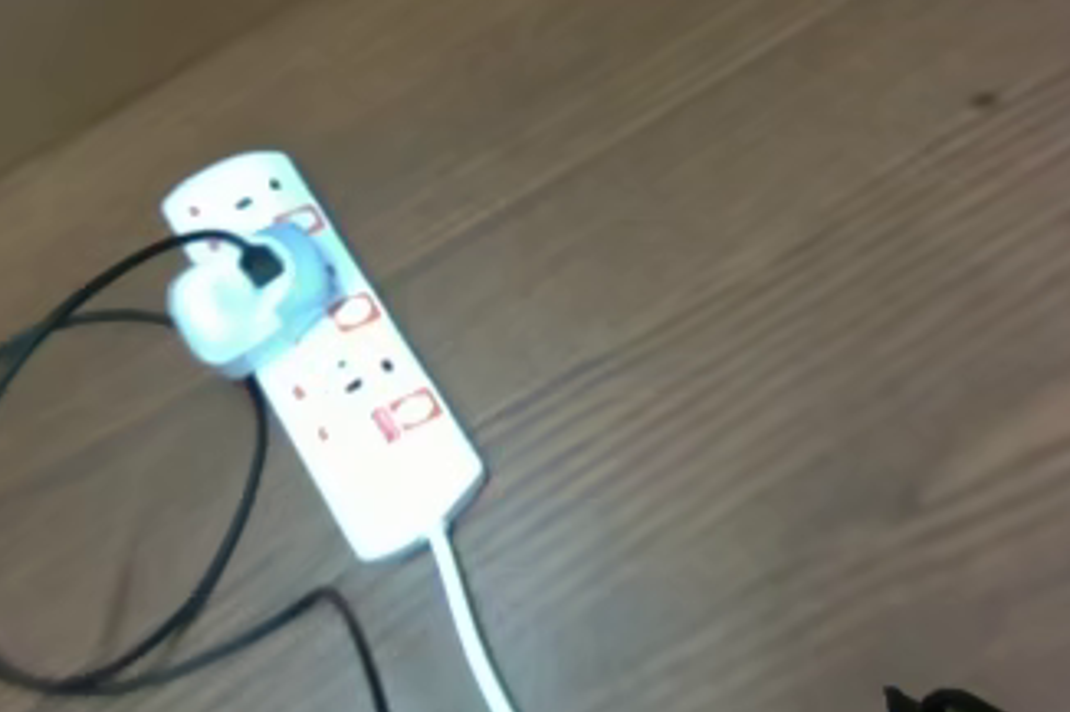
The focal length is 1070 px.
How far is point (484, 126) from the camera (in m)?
0.534
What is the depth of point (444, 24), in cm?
55.8
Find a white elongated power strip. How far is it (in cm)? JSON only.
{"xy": [388, 454], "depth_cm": 45.9}
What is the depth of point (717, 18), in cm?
53.1
